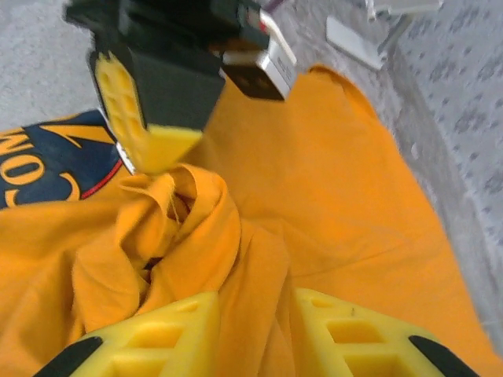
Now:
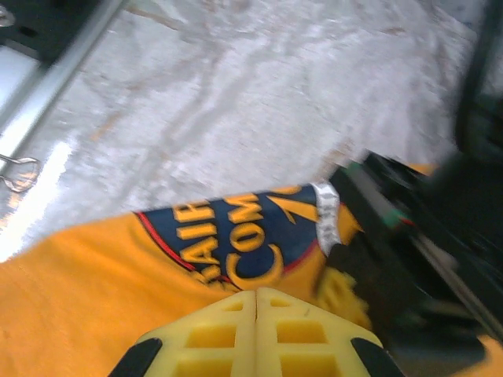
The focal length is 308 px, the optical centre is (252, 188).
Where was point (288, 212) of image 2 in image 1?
[70, 138]
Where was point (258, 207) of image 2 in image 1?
[25, 137]
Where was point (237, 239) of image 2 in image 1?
[9, 174]
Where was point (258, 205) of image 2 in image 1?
[23, 135]
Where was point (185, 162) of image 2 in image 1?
out of view
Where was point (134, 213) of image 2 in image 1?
out of view
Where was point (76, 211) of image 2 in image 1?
out of view
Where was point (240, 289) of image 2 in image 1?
[30, 222]
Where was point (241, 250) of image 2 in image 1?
[18, 183]
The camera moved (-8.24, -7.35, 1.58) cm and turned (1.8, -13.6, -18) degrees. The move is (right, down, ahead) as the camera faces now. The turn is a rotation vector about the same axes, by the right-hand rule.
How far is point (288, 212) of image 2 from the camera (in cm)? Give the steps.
Match in image 1: (70, 138)
Lens distortion: small
Corrected for the turn = (70, 138) rotated by (-1.8, 13.6, 18) degrees = (177, 114)
Shift in x = 177 − 288 = -111 px
Pixels from centre = 177 − 252 = -75 px
Depth = (focal length × move right − pixels from centre × move ahead) ÷ shift = (308 × (-8.24) − (-75) × 1.58) ÷ (-111) = (-2537.92 − (-118.5)) ÷ (-111) = -2419.42 ÷ (-111) = 21.8 cm
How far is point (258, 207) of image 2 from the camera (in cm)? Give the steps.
Match in image 1: (25, 137)
Lens distortion: small
Corrected for the turn = (25, 137) rotated by (-1.8, 13.6, 18) degrees = (144, 104)
Shift in x = 144 − 258 = -114 px
Pixels from centre = 144 − 252 = -108 px
Depth = (focal length × move right − pixels from centre × move ahead) ÷ shift = (308 × (-8.24) − (-108) × 1.58) ÷ (-114) = (-2537.92 − (-170.64)) ÷ (-114) = -2367.28 ÷ (-114) = 20.8 cm
